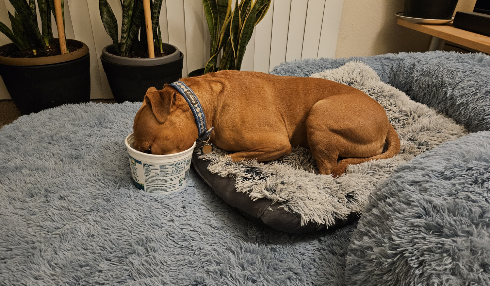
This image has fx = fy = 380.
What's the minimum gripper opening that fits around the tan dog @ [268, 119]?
16.7 cm
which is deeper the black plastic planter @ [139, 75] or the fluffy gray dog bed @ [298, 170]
The black plastic planter is deeper.
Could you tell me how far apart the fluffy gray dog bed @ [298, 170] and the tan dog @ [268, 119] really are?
Approximately 11.8 cm.
